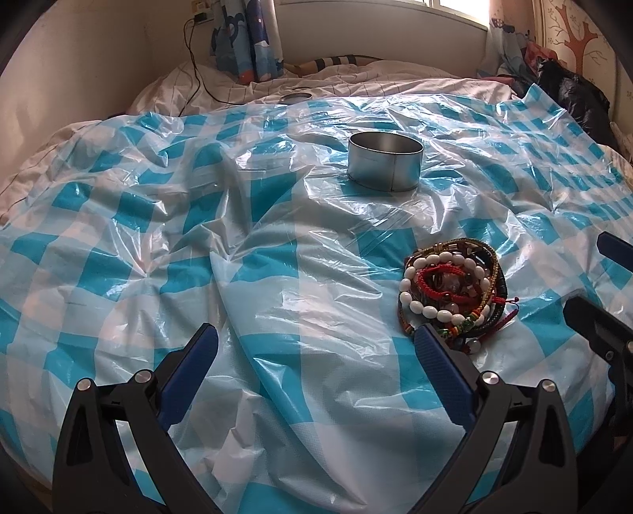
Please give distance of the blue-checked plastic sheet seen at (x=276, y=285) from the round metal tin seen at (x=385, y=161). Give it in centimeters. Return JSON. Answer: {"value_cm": 18.5}
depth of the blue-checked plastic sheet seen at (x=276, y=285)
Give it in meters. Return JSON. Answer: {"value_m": 0.177}
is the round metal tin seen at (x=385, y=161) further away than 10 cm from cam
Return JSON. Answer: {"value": true}
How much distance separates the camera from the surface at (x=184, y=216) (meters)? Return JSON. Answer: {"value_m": 0.287}
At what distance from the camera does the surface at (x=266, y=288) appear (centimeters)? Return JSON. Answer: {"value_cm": 17.4}
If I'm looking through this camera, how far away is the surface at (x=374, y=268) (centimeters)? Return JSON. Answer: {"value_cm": 19.8}
